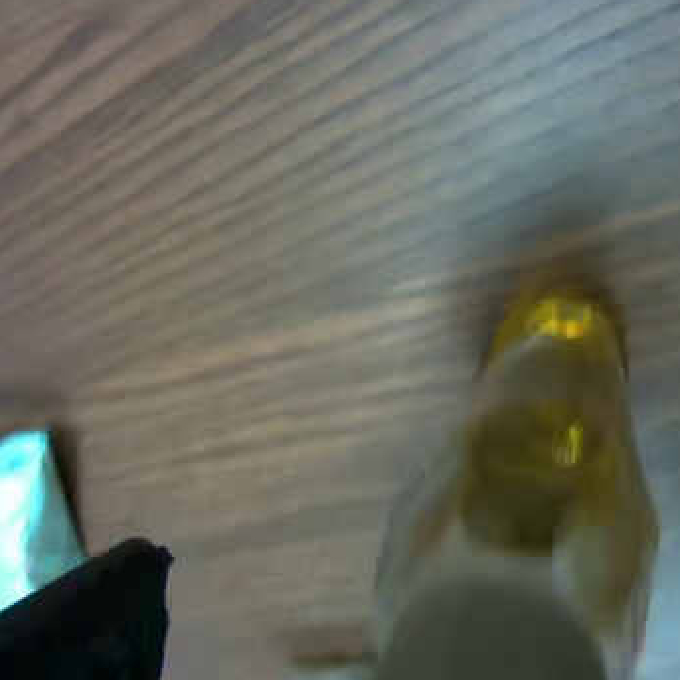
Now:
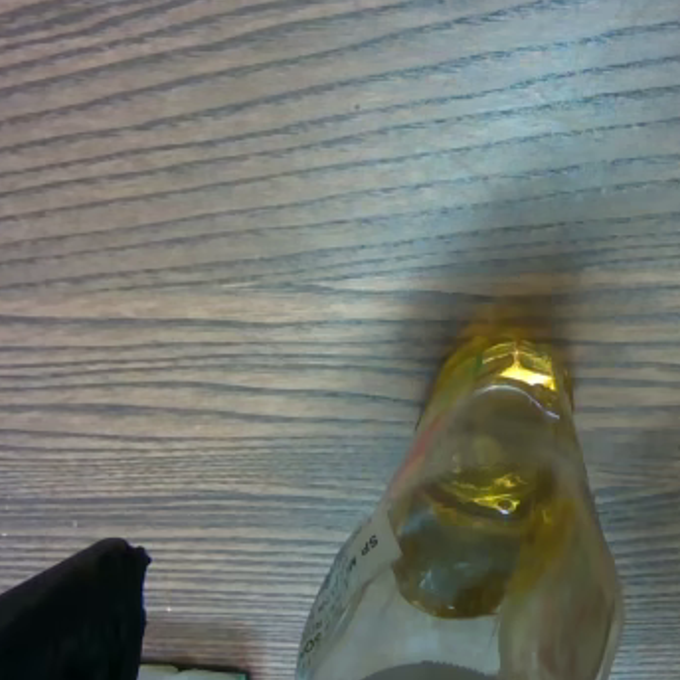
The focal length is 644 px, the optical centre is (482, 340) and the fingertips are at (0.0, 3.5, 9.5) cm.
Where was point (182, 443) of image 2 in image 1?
[289, 467]
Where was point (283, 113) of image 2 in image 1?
[299, 151]
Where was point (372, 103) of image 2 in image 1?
[373, 119]
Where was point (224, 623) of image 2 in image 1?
[364, 619]
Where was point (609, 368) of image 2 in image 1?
[656, 306]
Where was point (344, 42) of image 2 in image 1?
[335, 71]
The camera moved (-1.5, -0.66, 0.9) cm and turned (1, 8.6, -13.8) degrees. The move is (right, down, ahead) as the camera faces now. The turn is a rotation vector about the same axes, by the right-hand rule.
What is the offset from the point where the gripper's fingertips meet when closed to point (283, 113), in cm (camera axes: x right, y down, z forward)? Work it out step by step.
Match in image 1: (299, 151)
Lens distortion: small
Without the rotation = (299, 151) rotated by (-1, -8.6, 13.8) degrees = (244, 102)
Shift in x = 244 − 283 = -39 px
Pixels from centre = 244 − 482 = -238 px
Depth = (focal length × move right − pixels from centre × move ahead) ÷ shift = (644 × (-1.5) − (-238) × 0.9) ÷ (-39) = (-966 − (-214.2)) ÷ (-39) = -751.8 ÷ (-39) = 19.3 cm
Right of the camera = (x − centre x) × depth ÷ focal length = (283 − 482) × 19.3 ÷ 644 = -6.0 cm
Down from the camera = (y − centre y) × depth ÷ focal length = (113 − 340) × 19.3 ÷ 644 = -6.8 cm
Offset = (right, down, depth) − fingertips = (-6.0, -6.8, 19.3) − (0.0, 3.5, 9.5) = (-6.0, -10.3, 9.8) cm
Between the fingers? no
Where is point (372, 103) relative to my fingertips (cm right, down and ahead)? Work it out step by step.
Match in image 1: (373, 119)
Lens distortion: small
Without the rotation = (373, 119) rotated by (-1, -8.6, 13.8) degrees = (329, 93)
Shift in x = 329 − 372 = -43 px
Pixels from centre = 329 − 482 = -153 px
Depth = (focal length × move right − pixels from centre × move ahead) ÷ shift = (644 × (-1.5) − (-153) × 0.9) ÷ (-43) = (-966 − (-137.7)) ÷ (-43) = -828.3 ÷ (-43) = 19.3 cm
Right of the camera = (x − centre x) × depth ÷ focal length = (372 − 482) × 19.3 ÷ 644 = -3.3 cm
Down from the camera = (y − centre y) × depth ÷ focal length = (103 − 340) × 19.3 ÷ 644 = -7.1 cm
Offset = (right, down, depth) − fingertips = (-3.3, -7.1, 19.3) − (0.0, 3.5, 9.5) = (-3.3, -10.6, 9.8) cm
Between the fingers? no
